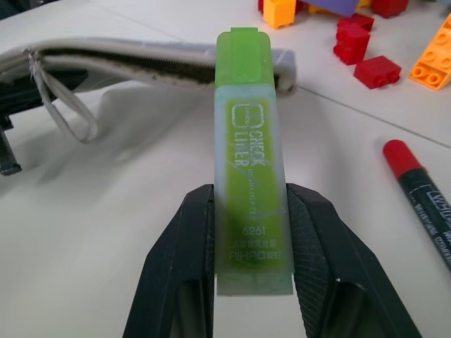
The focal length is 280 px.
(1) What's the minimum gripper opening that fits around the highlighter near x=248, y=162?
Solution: 2.2 cm
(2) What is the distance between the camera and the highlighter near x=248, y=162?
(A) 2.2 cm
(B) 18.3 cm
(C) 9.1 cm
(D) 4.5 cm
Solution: C
